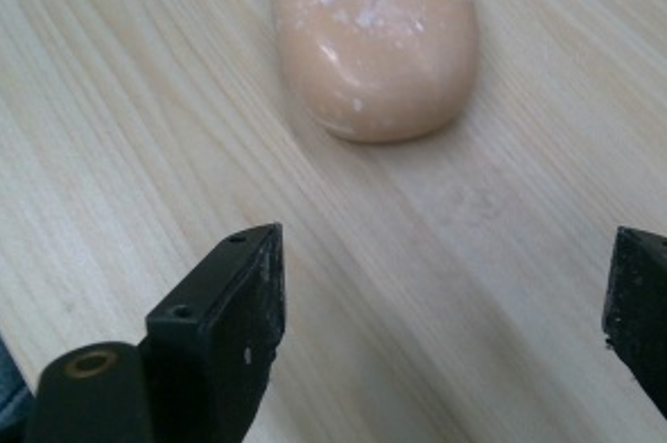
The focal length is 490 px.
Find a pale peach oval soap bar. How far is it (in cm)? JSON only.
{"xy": [371, 5], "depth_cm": 13.0}
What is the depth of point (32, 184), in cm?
13.7
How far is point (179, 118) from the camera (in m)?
0.146
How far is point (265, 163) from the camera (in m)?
0.143
